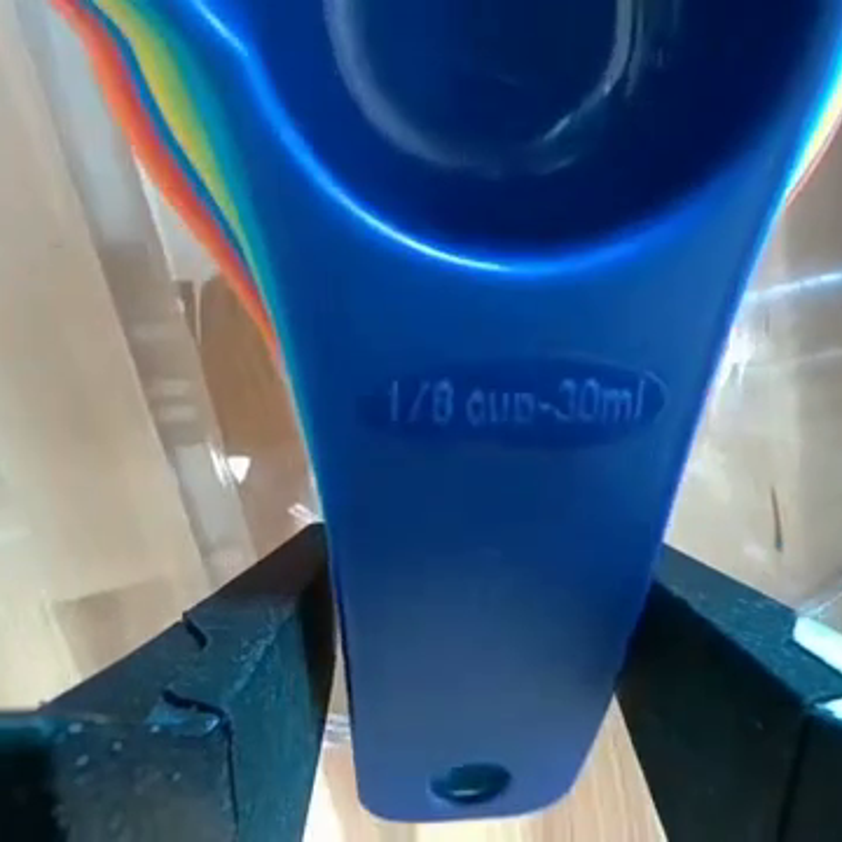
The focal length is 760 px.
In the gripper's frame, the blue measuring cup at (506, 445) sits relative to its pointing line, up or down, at 3cm up.
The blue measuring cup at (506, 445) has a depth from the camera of 6cm.
